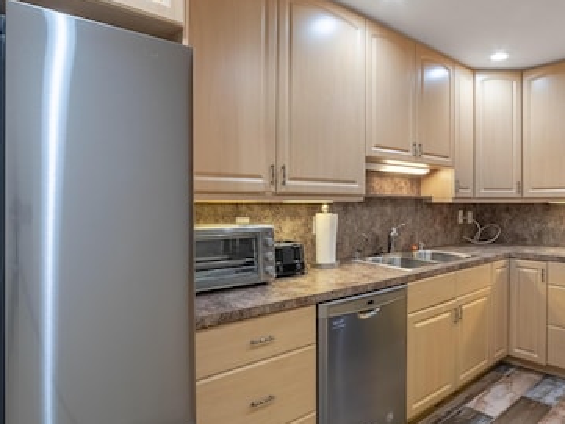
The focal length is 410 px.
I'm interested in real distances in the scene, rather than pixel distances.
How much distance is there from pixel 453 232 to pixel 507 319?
0.86 metres

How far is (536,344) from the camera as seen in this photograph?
270 cm

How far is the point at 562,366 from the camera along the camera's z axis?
2565 mm

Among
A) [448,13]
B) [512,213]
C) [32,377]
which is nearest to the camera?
[32,377]

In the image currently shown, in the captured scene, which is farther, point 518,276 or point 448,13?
point 518,276

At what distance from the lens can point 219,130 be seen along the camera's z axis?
1.79 m

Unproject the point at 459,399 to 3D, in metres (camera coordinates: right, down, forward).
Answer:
(1.14, 1.20, 2.47)

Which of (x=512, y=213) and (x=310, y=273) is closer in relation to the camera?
(x=310, y=273)

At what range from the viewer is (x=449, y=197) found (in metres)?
2.91

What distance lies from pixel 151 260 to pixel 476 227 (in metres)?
3.18

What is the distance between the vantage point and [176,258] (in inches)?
49.2

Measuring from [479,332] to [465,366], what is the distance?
259 mm

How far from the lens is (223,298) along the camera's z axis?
5.62ft

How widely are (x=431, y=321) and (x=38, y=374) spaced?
1851 mm

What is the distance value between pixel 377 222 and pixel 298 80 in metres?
1.28

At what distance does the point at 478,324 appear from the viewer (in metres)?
2.59

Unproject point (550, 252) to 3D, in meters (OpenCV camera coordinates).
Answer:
(1.98, 0.30, 2.72)

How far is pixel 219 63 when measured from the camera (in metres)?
1.77

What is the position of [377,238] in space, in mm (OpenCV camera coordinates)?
(703, 191, 2863)

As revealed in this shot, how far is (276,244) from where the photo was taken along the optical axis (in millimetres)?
2084

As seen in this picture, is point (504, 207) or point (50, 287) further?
point (504, 207)

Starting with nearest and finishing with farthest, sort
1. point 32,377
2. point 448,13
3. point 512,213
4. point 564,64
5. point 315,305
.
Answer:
point 32,377 → point 315,305 → point 448,13 → point 564,64 → point 512,213

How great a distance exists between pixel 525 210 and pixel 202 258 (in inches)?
114
